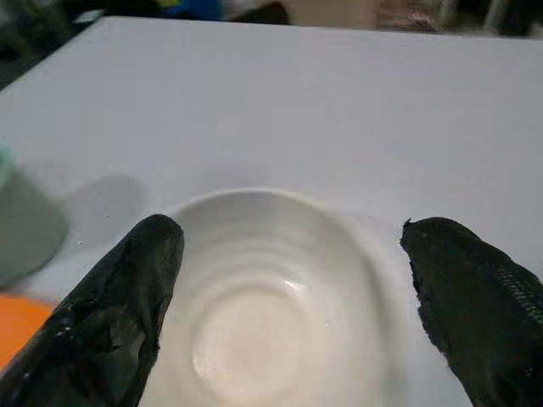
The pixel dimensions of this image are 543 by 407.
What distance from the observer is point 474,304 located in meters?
0.070

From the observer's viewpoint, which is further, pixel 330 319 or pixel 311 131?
pixel 311 131

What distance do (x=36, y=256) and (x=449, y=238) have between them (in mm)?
296

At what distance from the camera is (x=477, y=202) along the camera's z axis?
257mm

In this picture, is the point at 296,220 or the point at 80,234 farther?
the point at 80,234

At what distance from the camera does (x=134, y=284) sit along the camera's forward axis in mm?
70

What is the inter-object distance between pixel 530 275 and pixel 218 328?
0.179 metres

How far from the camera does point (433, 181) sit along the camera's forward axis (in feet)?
0.901

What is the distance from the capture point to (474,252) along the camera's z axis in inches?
2.91

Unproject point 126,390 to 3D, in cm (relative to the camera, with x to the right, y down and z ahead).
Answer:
(-2.8, 3.6, 6.6)

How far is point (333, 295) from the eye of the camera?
194mm

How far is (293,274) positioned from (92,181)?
0.750 ft

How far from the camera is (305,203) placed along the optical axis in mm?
200

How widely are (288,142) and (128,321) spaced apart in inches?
10.87

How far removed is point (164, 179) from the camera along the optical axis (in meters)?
0.317

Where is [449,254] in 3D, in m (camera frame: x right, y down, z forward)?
(0.040, 0.012, 0.079)

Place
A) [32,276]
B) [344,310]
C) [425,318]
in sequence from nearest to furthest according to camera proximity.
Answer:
[425,318]
[344,310]
[32,276]

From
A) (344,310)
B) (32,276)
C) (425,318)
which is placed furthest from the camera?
(32,276)

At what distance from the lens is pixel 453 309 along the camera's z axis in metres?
0.078

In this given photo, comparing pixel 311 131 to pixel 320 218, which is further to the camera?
pixel 311 131

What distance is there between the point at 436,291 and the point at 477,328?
0.015 meters

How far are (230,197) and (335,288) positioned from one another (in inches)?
3.17

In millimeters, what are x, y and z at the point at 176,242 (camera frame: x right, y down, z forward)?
(-26, 11, 91)
